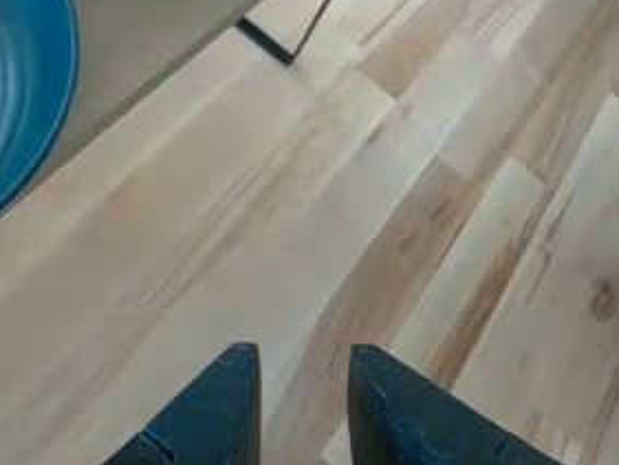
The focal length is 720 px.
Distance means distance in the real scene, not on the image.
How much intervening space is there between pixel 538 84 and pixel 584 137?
0.182 ft

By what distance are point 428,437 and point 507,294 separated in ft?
1.363

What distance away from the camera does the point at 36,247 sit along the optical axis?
360 millimetres

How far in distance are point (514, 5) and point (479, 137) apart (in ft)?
0.551

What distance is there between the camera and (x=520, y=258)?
19.43 inches

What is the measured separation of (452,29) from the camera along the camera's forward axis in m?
0.583

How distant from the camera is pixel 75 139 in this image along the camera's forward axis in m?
0.231

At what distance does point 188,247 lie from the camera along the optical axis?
0.397 m

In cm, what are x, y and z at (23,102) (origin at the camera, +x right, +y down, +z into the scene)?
(-8.7, -4.0, 21.1)

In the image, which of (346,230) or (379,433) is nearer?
(379,433)

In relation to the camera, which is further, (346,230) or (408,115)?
(408,115)

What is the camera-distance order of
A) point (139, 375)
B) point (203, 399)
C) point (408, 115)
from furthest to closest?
1. point (408, 115)
2. point (139, 375)
3. point (203, 399)

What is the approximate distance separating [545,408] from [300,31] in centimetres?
30.0

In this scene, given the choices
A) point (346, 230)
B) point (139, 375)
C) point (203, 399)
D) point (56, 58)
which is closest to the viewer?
point (203, 399)

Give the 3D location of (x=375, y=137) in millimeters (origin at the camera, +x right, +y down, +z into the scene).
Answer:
(44, -64, 494)

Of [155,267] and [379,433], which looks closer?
[379,433]

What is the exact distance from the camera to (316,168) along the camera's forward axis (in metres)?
0.460

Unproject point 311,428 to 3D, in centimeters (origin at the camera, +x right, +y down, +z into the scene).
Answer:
(0.1, 10.4, 37.6)

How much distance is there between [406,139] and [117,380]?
264 mm

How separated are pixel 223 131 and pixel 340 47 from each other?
0.129 m

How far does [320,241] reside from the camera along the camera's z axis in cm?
43.4

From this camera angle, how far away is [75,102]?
9.27 inches

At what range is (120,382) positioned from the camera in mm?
346
